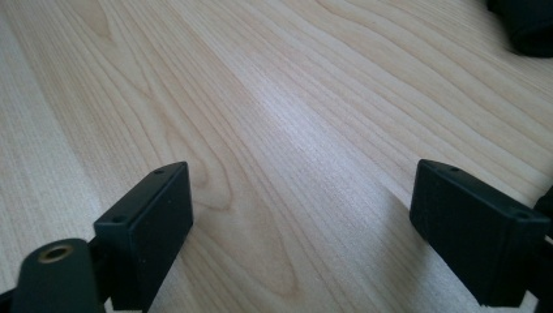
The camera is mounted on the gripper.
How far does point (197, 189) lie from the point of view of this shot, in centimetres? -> Maybe 10.7 cm.
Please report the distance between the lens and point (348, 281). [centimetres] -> 9.2 cm from the camera.
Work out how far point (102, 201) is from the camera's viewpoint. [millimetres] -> That's 105 mm.
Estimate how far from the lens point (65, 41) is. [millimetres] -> 148 mm, roughly.
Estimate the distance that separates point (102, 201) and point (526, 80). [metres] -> They're about 0.193 m apart.
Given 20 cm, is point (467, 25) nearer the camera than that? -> Yes
